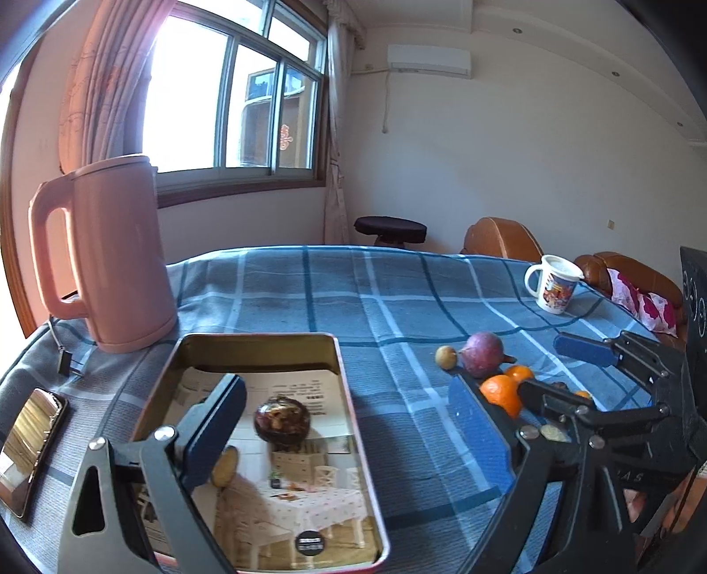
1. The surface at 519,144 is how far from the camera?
Its depth is about 177.1 centimetres.
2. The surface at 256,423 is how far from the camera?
Its depth is about 17.5 centimetres.
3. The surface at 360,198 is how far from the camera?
Its depth is about 249.9 centimetres.
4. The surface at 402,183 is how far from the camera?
Its depth is about 232.2 centimetres.
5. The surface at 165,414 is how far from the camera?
Its depth is about 17.0 centimetres.
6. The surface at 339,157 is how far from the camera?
Its depth is about 227.1 centimetres.
